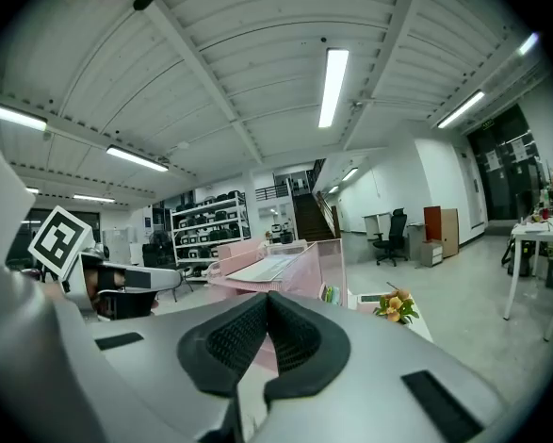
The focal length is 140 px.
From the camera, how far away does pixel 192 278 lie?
301.8 centimetres

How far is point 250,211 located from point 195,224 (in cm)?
142.6

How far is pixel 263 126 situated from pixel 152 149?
212.8cm

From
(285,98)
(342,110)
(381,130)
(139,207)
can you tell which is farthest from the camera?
(139,207)

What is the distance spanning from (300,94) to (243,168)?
215.1 centimetres

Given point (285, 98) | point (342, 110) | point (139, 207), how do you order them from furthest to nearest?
point (139, 207)
point (342, 110)
point (285, 98)

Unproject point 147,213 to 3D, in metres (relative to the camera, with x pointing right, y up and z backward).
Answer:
(-5.621, 0.346, -4.863)

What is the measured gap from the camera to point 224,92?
134.2cm

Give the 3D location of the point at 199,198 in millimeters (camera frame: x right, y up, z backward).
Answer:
(-2757, 828, -4643)

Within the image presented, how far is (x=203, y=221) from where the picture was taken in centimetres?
322.7

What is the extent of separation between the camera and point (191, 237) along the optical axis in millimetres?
3223

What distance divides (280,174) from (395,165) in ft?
12.137

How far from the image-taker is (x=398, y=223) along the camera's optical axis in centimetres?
241.4

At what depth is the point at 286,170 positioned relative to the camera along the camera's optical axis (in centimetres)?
514.2

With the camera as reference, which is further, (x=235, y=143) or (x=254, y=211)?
(x=254, y=211)

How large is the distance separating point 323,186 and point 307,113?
342.3 centimetres

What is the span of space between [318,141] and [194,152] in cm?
268.5

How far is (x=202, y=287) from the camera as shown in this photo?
281.4cm

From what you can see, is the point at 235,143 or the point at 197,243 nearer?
the point at 235,143

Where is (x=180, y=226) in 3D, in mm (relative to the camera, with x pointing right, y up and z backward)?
(-2531, -140, -3299)

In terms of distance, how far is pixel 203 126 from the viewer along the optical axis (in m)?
1.862

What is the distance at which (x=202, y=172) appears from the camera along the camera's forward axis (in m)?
3.385

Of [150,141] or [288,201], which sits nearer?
[150,141]
